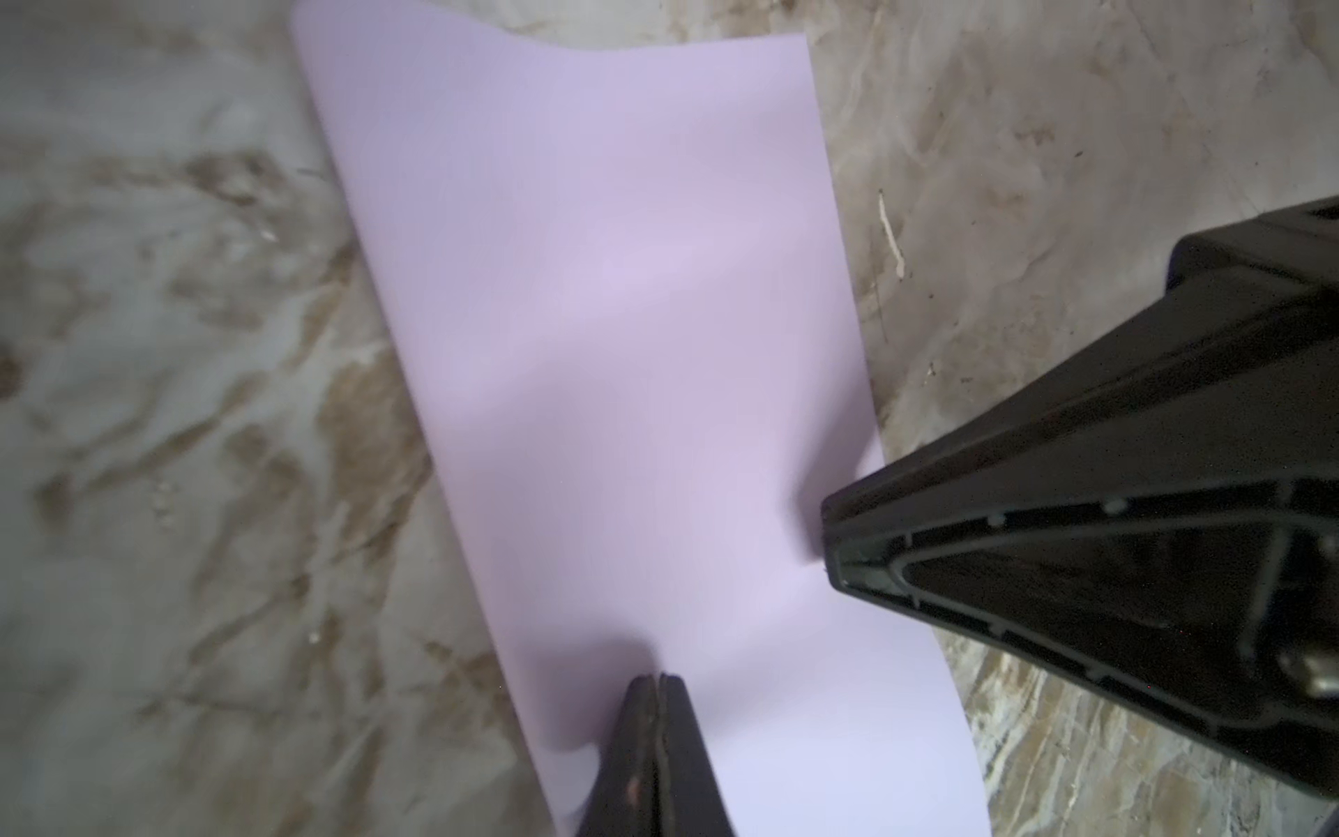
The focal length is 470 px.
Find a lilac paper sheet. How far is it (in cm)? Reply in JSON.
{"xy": [593, 204], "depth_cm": 8.7}
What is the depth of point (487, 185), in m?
0.081
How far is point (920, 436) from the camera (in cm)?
12.0
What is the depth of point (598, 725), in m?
0.094
